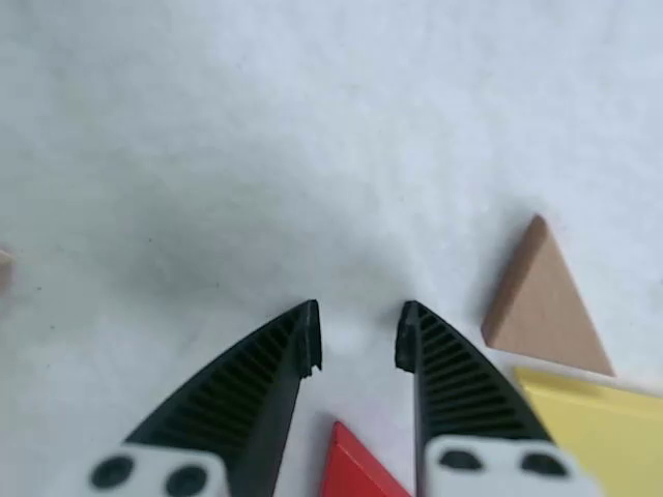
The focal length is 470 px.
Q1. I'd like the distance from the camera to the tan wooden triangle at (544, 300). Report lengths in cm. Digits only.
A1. 10.8

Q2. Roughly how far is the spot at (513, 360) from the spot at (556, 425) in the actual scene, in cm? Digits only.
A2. 2.1

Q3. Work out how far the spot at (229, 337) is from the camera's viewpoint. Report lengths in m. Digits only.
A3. 0.128

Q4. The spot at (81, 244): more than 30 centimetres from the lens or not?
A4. nope

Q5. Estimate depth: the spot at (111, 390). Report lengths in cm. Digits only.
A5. 14.0

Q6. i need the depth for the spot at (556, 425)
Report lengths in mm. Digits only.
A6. 125

